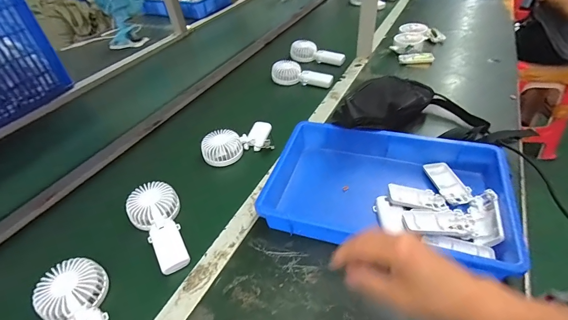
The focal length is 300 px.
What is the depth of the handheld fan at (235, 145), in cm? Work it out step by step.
Opposite edges: (201, 153), (270, 139)
Physical span ≈ 15.8 cm
Span in the image = √((270 - 201)² + (153 - 139)²) = 70 px
Distance = focal length · physical span / span in the image = 300 · 15.8 / 70 = 67.7 cm
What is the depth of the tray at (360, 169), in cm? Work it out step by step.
Opposite edges: (258, 196), (529, 254)
Physical span ≈ 46.0 cm
Span in the image = √((529 - 258)² + (254 - 196)²) = 277 px
Distance = focal length · physical span / span in the image = 300 · 46.0 / 277 = 49.8 cm
